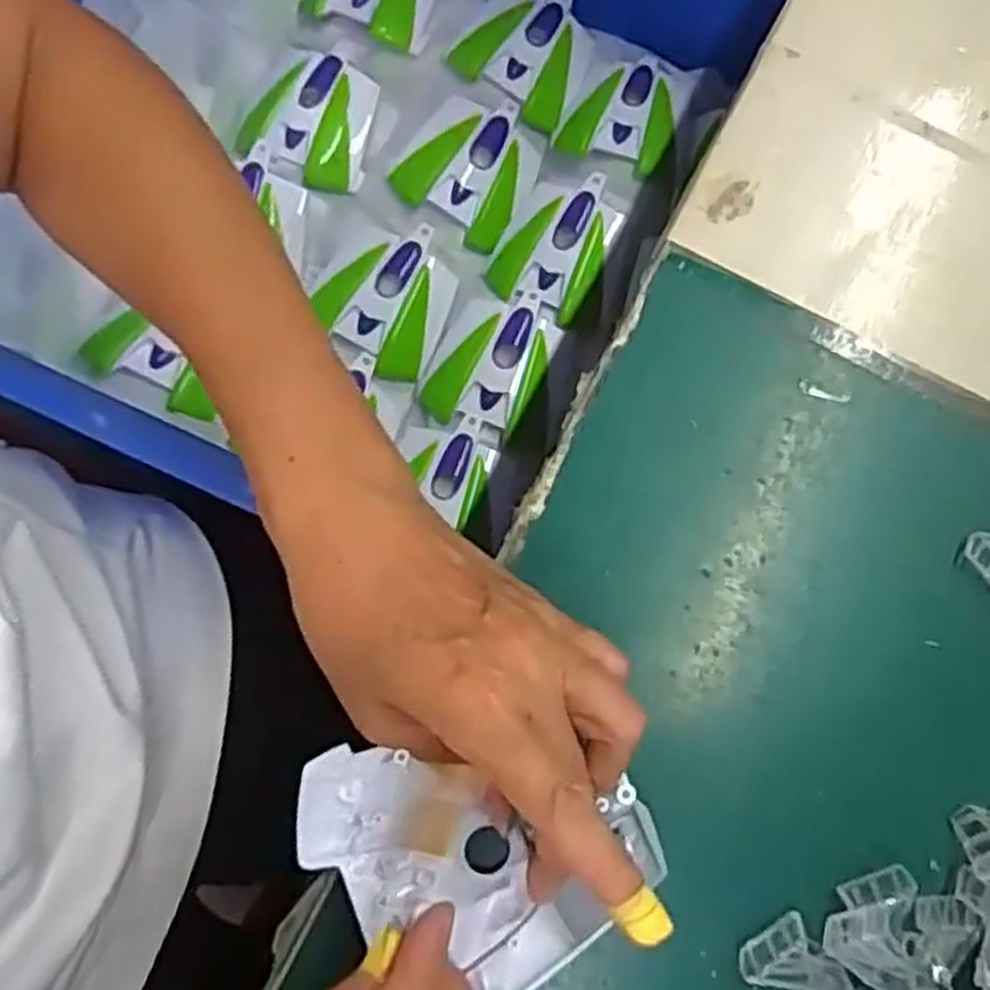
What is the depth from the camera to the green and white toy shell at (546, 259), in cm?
64.9
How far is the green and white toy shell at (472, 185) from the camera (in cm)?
65.2
